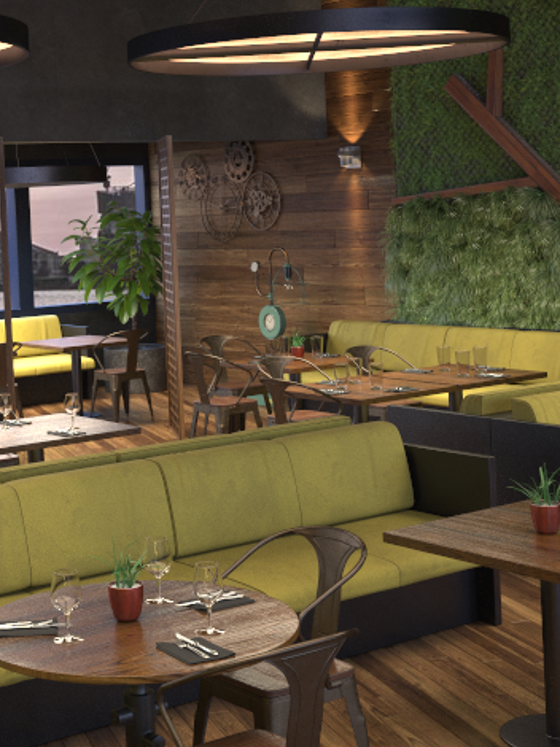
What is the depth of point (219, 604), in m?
4.545
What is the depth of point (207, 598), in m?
4.200
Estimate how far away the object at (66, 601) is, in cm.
423.6
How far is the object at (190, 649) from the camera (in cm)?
408.8
